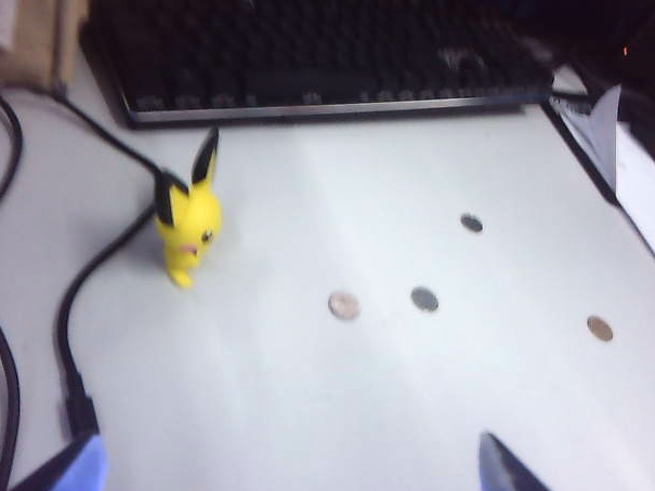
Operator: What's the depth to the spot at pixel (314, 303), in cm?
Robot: About 27.6 centimetres from the camera.
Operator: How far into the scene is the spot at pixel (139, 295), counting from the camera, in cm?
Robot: It's 24.2 centimetres away.
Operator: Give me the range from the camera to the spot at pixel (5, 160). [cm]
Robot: 26.5 centimetres from the camera.
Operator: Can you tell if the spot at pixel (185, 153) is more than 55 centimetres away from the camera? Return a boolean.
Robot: False
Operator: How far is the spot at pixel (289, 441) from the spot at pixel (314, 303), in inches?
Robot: Somewhere around 3.1 inches.
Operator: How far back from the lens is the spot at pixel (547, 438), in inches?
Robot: It's about 10.7 inches away.
